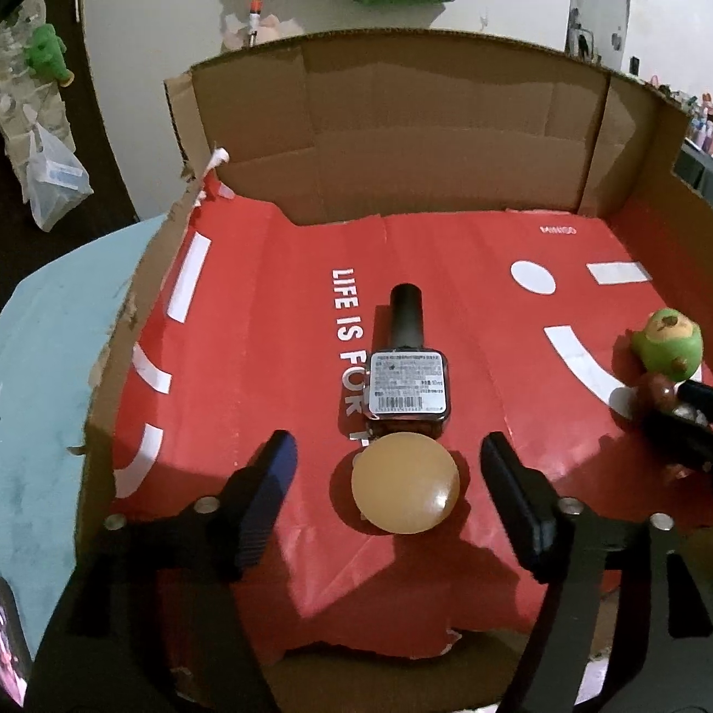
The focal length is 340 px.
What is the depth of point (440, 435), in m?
0.134
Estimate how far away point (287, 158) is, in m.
0.186
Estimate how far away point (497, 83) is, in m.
0.159
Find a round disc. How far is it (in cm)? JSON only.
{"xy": [406, 476], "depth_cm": 11.2}
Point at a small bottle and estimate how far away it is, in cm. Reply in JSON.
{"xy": [406, 377], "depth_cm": 13.2}
